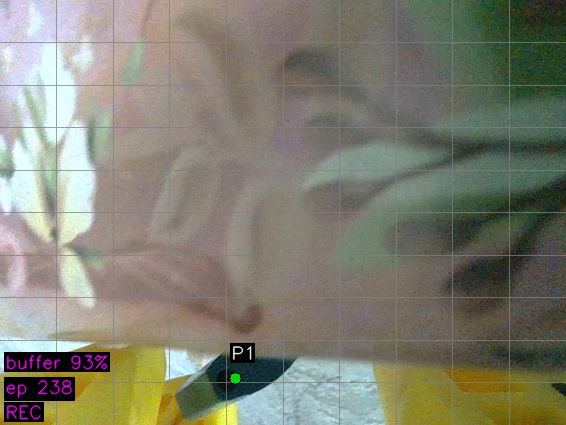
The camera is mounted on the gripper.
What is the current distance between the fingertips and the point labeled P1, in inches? roughly 0.5 inches
